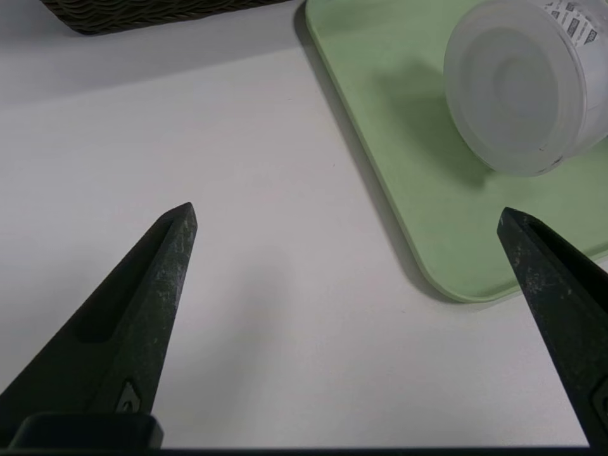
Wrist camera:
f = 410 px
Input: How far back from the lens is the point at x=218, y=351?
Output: About 22.6 centimetres.
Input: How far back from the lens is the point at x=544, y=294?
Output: About 9.8 centimetres.
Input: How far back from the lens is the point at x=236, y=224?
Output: About 25.6 centimetres.
